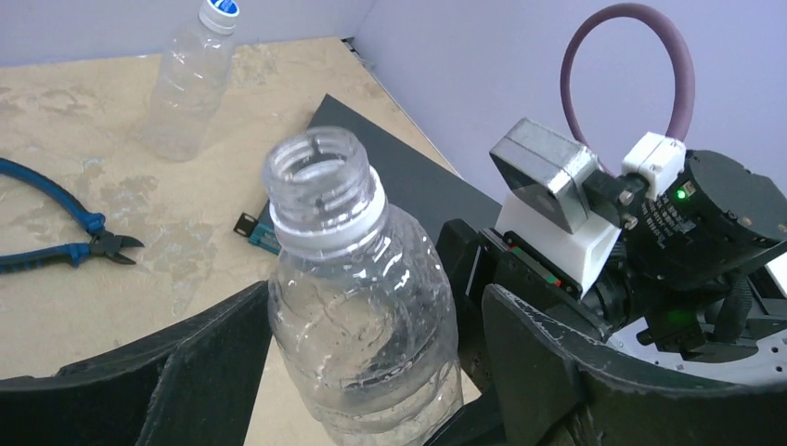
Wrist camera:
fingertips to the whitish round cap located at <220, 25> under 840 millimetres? yes
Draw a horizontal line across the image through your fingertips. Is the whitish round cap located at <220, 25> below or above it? above
